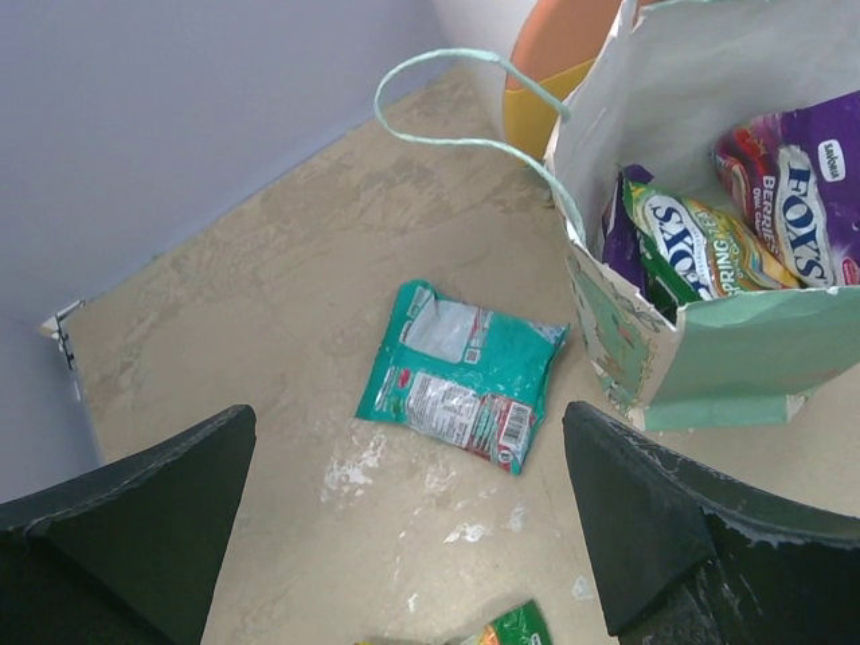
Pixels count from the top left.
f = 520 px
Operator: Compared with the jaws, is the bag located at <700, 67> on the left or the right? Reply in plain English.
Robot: Pretty sure it's right.
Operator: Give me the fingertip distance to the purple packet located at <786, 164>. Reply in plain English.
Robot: My estimate: 297mm.
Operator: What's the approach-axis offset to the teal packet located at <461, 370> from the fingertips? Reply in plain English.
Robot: 186mm in the pointing direction.
